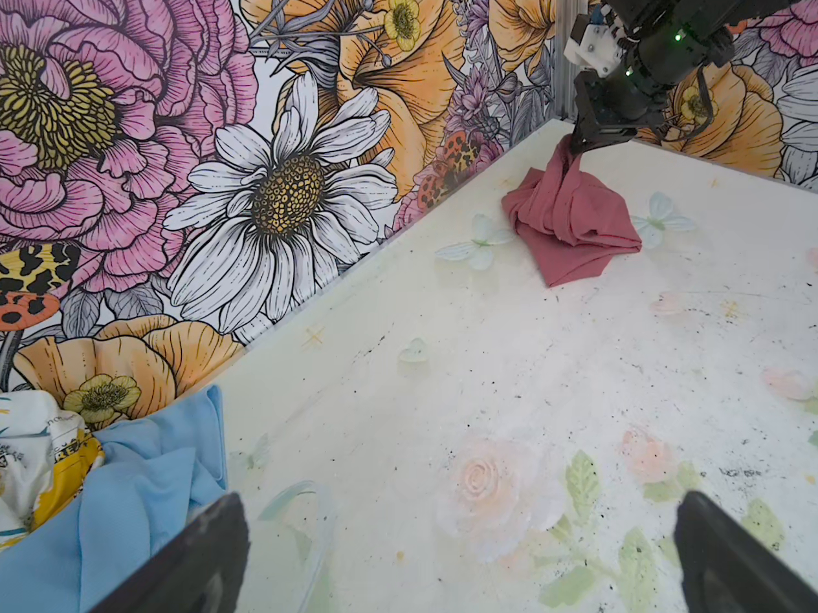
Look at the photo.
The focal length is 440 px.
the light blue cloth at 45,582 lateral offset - 309 mm to the left
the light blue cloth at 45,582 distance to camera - 325 mm
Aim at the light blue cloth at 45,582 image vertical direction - down
